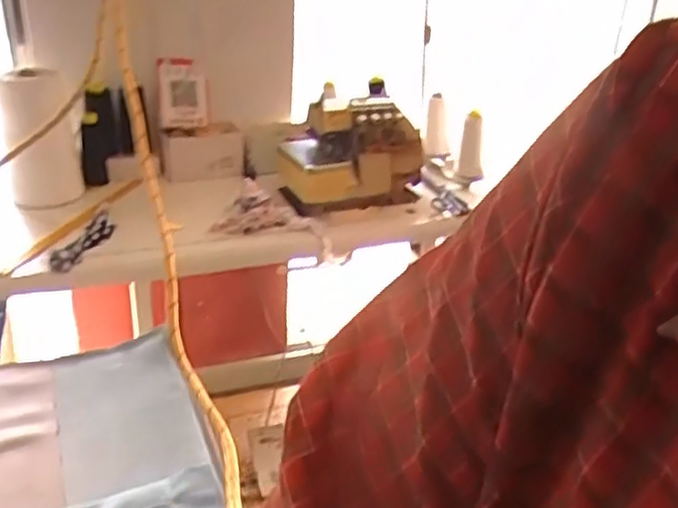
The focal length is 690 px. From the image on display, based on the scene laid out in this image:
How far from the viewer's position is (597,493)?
0.690 feet

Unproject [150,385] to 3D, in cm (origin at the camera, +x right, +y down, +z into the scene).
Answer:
(-23.3, 16.2, 85.1)

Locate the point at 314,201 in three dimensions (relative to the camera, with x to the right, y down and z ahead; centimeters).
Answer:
(-5.6, -11.8, 156.1)

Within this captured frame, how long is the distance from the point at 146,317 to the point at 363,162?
58.1 centimetres

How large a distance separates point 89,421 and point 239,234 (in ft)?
2.25

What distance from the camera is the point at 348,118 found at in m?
1.57

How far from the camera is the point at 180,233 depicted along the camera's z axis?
1.42 m

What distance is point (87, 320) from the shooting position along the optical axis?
4.619ft

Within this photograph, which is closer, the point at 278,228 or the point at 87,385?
the point at 87,385

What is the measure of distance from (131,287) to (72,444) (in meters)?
0.60

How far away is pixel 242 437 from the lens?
1970 mm

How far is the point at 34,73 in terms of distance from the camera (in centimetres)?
161.2

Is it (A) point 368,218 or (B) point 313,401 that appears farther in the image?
(A) point 368,218

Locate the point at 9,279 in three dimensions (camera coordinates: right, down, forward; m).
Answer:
(-0.603, 0.047, 1.259)

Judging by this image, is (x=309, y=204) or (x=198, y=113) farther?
(x=198, y=113)

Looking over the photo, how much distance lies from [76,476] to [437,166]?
1.39 m

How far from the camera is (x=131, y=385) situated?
0.85 meters

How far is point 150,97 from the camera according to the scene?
1688mm

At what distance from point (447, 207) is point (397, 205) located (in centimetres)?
12.9

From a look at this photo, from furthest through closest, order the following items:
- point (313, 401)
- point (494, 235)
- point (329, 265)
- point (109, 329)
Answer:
point (329, 265)
point (109, 329)
point (313, 401)
point (494, 235)

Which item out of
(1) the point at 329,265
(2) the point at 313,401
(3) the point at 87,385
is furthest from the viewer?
(1) the point at 329,265

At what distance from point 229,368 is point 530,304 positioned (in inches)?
71.02

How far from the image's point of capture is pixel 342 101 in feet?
6.37
